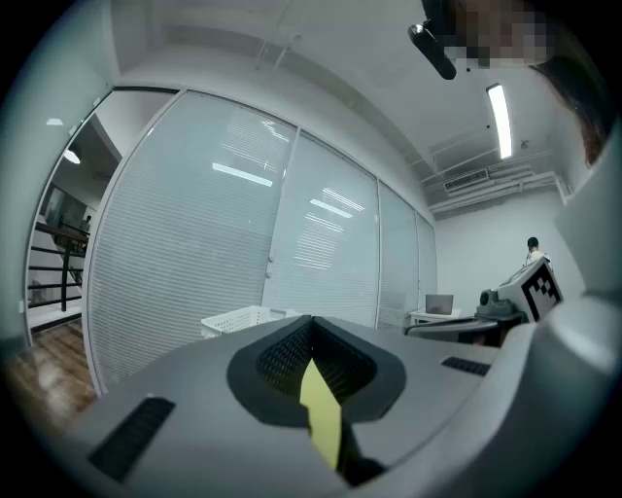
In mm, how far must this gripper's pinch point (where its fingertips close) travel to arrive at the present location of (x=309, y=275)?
900

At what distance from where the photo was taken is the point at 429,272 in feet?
7.066

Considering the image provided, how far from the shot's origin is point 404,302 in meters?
1.580

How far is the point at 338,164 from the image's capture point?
1329mm

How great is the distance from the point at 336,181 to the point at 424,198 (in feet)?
8.292

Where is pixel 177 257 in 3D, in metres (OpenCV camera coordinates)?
(-0.691, 0.057, 0.608)

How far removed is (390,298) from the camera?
141.9cm

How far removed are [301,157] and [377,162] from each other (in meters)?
1.189

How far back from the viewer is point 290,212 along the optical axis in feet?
3.247

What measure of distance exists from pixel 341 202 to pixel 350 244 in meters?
0.377

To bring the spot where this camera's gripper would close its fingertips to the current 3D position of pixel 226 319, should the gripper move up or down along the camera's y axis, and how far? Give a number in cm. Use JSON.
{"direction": "down", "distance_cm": 20.3}

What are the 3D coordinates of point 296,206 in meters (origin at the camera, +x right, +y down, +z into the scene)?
(-0.099, -0.283, 1.024)

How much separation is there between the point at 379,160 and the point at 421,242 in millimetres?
1466

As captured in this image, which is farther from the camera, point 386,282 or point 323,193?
point 386,282

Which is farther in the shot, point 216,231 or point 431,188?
point 431,188

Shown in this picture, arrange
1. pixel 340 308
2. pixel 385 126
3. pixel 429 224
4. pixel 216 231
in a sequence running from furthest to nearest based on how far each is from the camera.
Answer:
pixel 429 224 > pixel 385 126 > pixel 340 308 > pixel 216 231

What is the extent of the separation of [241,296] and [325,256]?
628 millimetres

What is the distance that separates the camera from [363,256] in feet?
4.275

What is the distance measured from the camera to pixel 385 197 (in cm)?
166.8

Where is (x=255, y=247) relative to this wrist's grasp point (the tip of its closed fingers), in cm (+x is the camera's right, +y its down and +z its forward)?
(-33.8, -4.7, 73.1)

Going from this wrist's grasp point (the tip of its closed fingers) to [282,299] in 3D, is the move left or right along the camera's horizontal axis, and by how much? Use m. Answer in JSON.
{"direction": "left", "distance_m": 0.185}

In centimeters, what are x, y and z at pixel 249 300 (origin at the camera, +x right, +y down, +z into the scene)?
(-35.3, 30.9, 78.1)

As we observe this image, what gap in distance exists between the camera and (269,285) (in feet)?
2.721

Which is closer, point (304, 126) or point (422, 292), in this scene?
point (304, 126)

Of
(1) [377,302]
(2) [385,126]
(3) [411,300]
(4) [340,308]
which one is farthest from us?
(2) [385,126]

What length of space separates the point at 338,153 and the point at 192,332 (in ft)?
6.046

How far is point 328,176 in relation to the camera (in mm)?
1228
